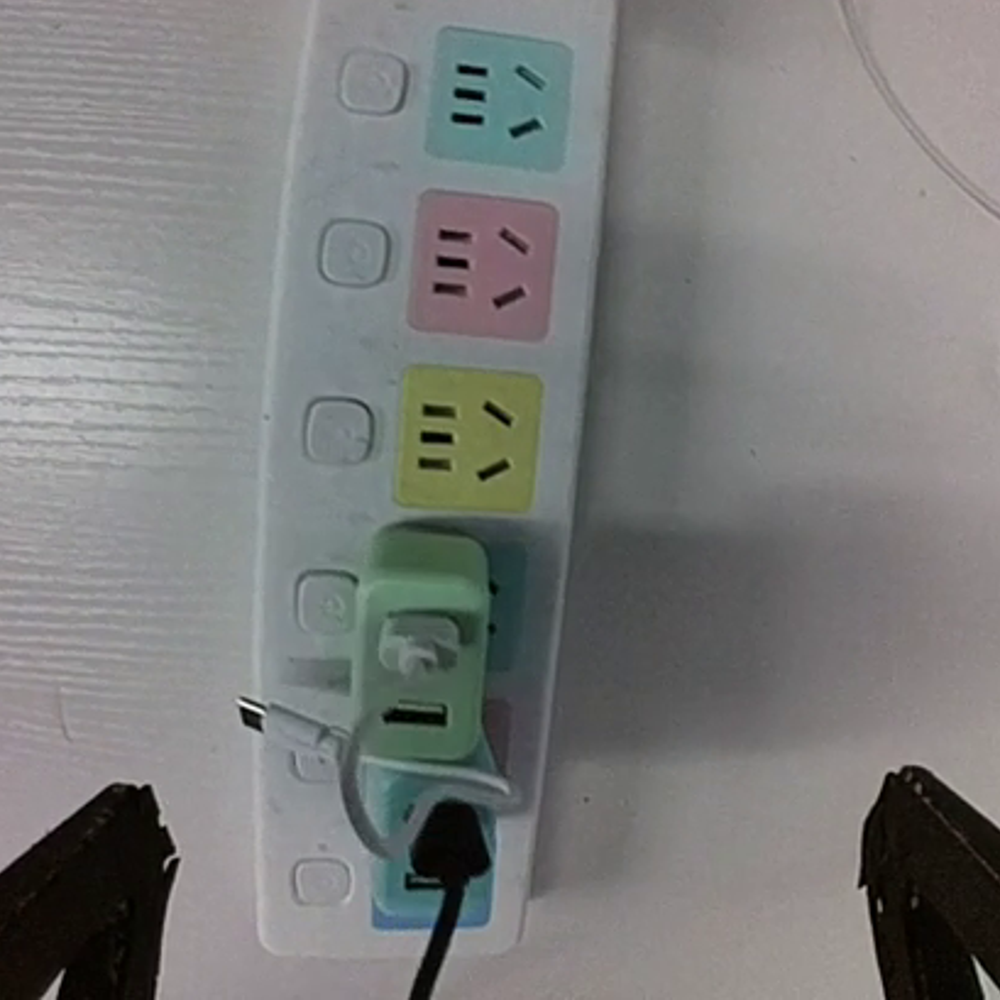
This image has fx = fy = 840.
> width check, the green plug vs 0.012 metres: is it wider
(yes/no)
Yes
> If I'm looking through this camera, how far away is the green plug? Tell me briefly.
Estimated at 0.157 metres.
